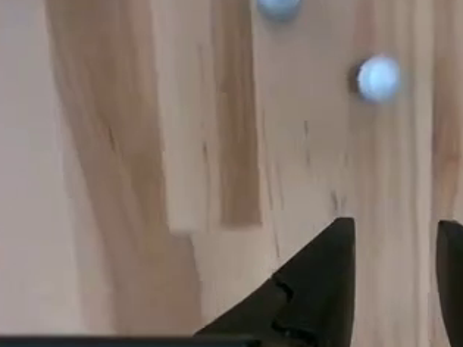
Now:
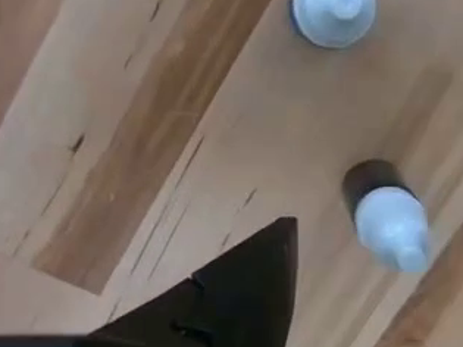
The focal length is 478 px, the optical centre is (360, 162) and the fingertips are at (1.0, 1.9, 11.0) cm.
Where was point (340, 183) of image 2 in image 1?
[346, 84]
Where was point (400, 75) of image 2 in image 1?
[341, 7]
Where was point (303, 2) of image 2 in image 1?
out of view
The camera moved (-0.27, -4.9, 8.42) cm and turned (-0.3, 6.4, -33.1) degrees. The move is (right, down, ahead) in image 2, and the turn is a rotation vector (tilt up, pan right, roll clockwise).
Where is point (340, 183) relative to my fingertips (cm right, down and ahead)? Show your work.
Same point in image 1: (346, 84)
Lens distortion: small
Corrected for the turn = (346, 84) rotated by (0.3, -6.4, 33.1) degrees = (341, 71)
Parallax in y = 71 - 183 = -112 px
Pixels from centre = 71 - 162 = -91 px
Depth = (focal length * move down - pixels from centre * move ahead) / parallax = (478 * (-4.9) - (-91) * 8.42) / (-112) = (-2342.2 - (-766.22)) / (-112) = -1575.98 / (-112) = 14.1 cm
Right of the camera = (x - centre x) * depth / focal length = (340 - 360) * 14.1 / 478 = -0.6 cm
Down from the camera = (y - centre y) * depth / focal length = (183 - 162) * 14.1 / 478 = 0.6 cm
From the fingertips = (right, down, depth) - fingertips = (-0.6, 0.6, 14.1) - (1.0, 1.9, 11.0) = (-1.6, -1.3, 3.1) cm
Would the fingertips close on that exact spot? no
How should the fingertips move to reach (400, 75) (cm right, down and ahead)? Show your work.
Same point in image 1: (341, 7)
Lens distortion: small
Corrected for the turn = (341, 7) rotated by (0.3, -6.4, 33.1) degrees = (379, 4)
Parallax in y = 4 - 75 = -71 px
Pixels from centre = 4 - 162 = -158 px
Depth = (focal length * move down - pixels from centre * move ahead) / parallax = (478 * (-4.9) - (-158) * 8.42) / (-71) = (-2342.2 - (-1330.36)) / (-71) = -1011.84 / (-71) = 14.3 cm
Right of the camera = (x - centre x) * depth / focal length = (400 - 360) * 14.3 / 478 = 1.2 cm
Down from the camera = (y - centre y) * depth / focal length = (75 - 162) * 14.3 / 478 = -2.6 cm
From the fingertips = (right, down, depth) - fingertips = (1.2, -2.6, 14.3) - (1.0, 1.9, 11.0) = (0.2, -4.5, 3.3) cm
Would the fingertips close on that exact spot? no
